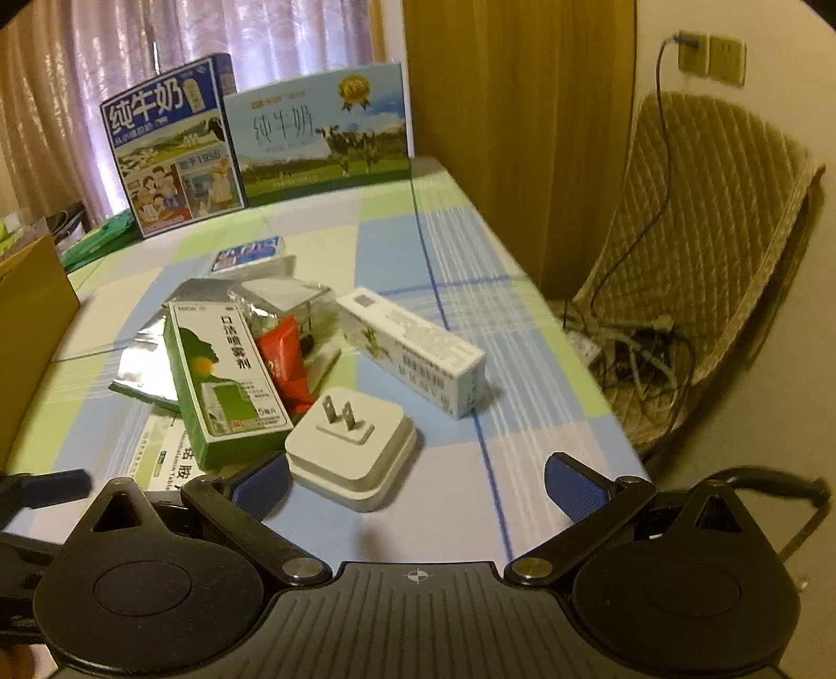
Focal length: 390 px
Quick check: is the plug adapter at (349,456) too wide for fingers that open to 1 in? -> Yep
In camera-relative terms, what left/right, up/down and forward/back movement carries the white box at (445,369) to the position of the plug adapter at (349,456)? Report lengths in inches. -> Left 2.0 in; down 1.8 in; back 1.1 in
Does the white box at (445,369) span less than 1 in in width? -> Nope
